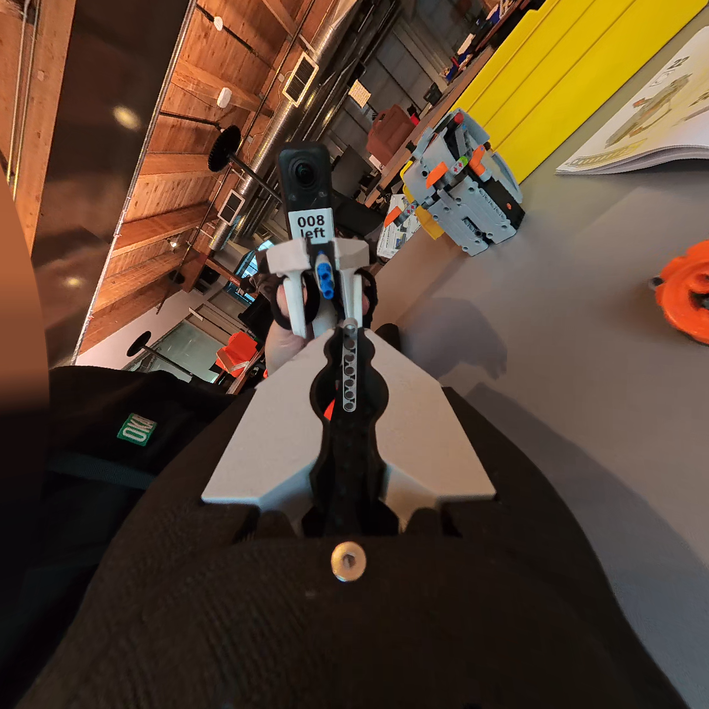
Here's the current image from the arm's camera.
Input: How far away does the grey built model at (464, 188) sit from the point where this was shot?
Output: 0.272 m
Input: What's the range from the camera to the spot at (639, 626)?
Output: 0.089 m
Input: How far away from the viewer does the spot at (35, 686) sit?
Output: 0.041 m
Input: In terms of depth, which comes first from the camera: the spot at (676, 276) or the spot at (688, 100)?
Output: the spot at (676, 276)
Input: Give the depth of the spot at (499, 99) relative to the camera.
Output: 0.298 m
Input: Which lies at a shorter distance from the camera: the spot at (558, 499) or the spot at (229, 384)?
Output: the spot at (558, 499)
Input: distance the spot at (558, 499) and the spot at (35, 686)
Output: 0.092 m
Input: Estimate the true distance between the spot at (688, 100) and the grey built model at (464, 188).
Output: 0.138 m
